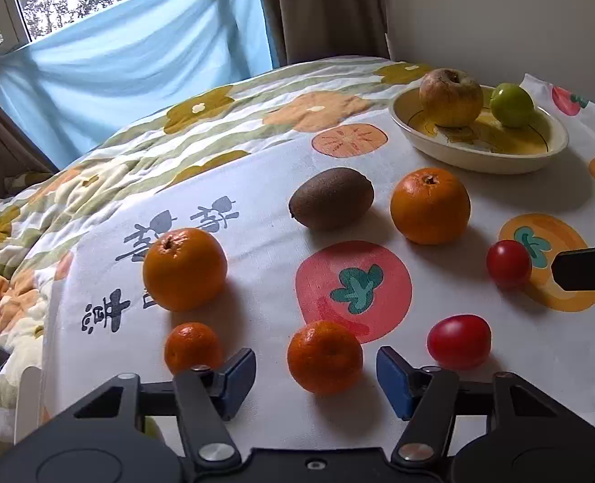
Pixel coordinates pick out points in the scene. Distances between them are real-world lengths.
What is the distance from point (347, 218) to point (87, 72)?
5.168 feet

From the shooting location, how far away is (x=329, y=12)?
1.288m

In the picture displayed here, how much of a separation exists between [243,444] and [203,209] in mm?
230

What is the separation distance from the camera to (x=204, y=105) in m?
1.114

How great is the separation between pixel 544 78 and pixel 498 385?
1076 mm

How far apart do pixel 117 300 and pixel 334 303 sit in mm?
187

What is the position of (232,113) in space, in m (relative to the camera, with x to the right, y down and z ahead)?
(-0.208, -0.410, 1.012)

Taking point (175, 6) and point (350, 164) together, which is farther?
point (175, 6)

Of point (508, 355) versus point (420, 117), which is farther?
point (420, 117)

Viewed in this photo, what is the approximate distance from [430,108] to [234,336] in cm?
30.1

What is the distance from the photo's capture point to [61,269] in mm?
307

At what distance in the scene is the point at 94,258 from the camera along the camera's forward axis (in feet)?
1.027

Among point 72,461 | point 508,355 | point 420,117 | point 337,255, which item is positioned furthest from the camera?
point 420,117

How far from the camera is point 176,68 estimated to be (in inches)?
53.57

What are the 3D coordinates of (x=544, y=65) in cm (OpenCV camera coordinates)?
(70.9, -55.1, 69.4)

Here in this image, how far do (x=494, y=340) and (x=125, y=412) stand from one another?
190mm

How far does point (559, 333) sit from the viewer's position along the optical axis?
0.157 meters

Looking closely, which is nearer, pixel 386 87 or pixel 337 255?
pixel 337 255

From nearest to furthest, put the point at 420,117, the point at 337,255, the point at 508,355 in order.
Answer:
1. the point at 508,355
2. the point at 337,255
3. the point at 420,117

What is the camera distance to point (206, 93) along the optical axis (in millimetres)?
1176

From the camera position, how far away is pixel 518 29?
0.711 metres

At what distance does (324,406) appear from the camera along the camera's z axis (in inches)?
6.53

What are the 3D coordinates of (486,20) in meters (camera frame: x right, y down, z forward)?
(0.601, -0.760, 0.809)
